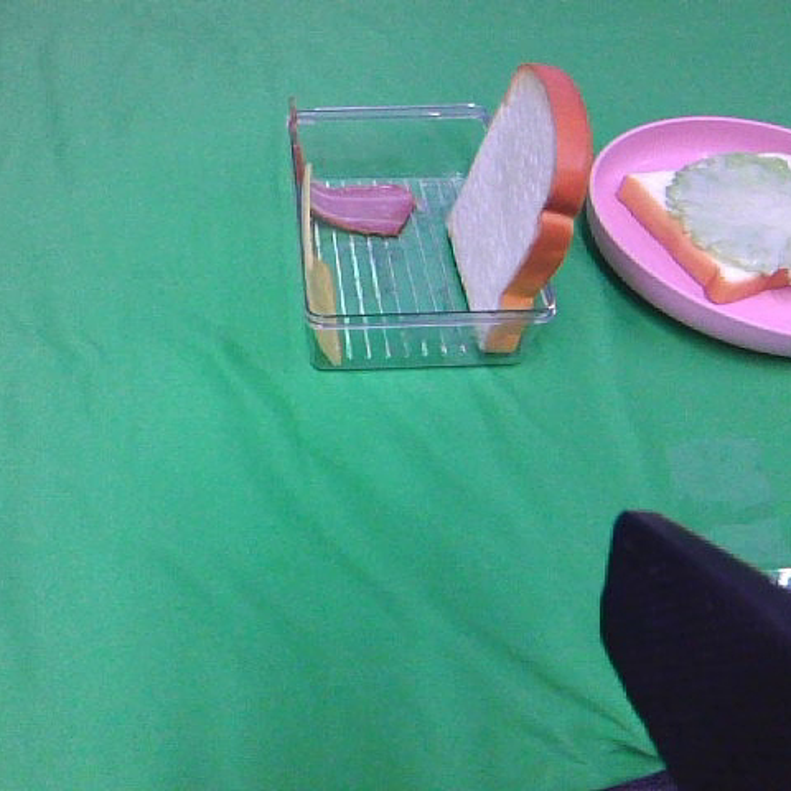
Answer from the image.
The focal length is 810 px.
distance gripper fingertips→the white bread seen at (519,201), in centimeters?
34.3 centimetres
